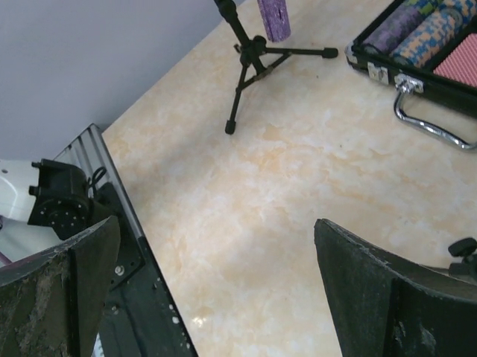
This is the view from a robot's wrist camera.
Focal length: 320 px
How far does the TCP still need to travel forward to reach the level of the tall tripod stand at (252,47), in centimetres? 36.7
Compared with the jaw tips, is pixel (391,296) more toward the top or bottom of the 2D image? Bottom
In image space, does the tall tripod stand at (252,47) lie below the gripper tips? No
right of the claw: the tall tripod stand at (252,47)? Yes
